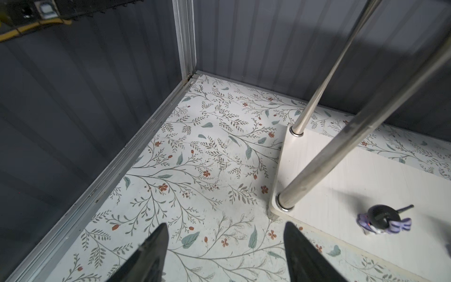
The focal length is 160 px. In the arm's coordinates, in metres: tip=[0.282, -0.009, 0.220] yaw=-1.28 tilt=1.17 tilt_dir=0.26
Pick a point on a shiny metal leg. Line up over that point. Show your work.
Shiny metal leg: at (379, 108)
Spot straight below the gripper: (213, 265)
Error right in the picture ≈ 0.099 m
Error up in the picture ≈ 0.059 m
Picture right, in the arm's axes = (cos(yaw), sin(yaw)) = (cos(-1.28), sin(-1.28)) = (0.287, -0.958)
Picture up, in the arm's axes = (-sin(yaw), cos(yaw)) = (0.958, 0.287)
Move = error right · picture right + error up · picture up = 0.099 · (0.287, -0.958) + 0.059 · (0.958, 0.287) = (0.085, -0.078) m
New position = tip + move = (0.282, -0.009) + (0.085, -0.078) = (0.367, -0.087) m
Length of the move = √(0.085² + (-0.078)²) = 0.115 m
Lined up before the move (within 0.02 m)? 0.115 ≥ 0.02, so no
